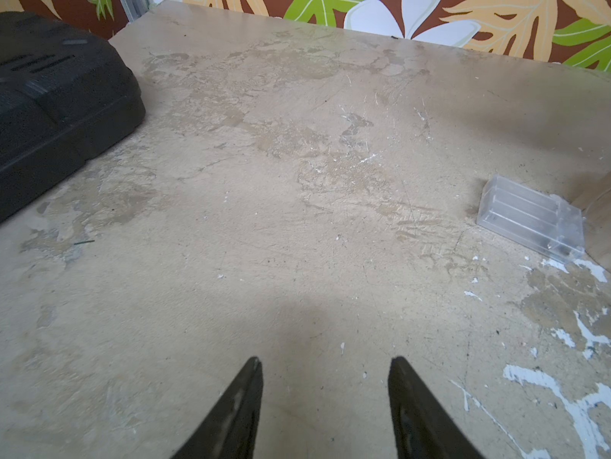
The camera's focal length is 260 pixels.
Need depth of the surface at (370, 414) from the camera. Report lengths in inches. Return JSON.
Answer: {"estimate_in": 5.7}
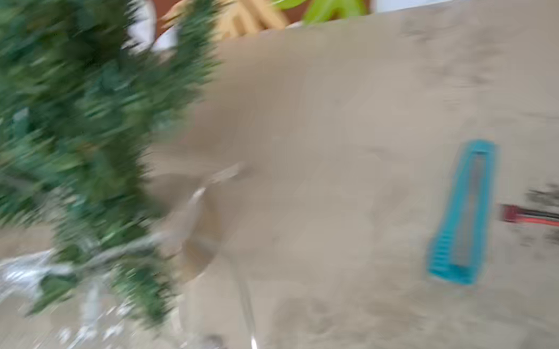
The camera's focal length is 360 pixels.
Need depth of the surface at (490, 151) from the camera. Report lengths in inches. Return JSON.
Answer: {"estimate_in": 13.9}
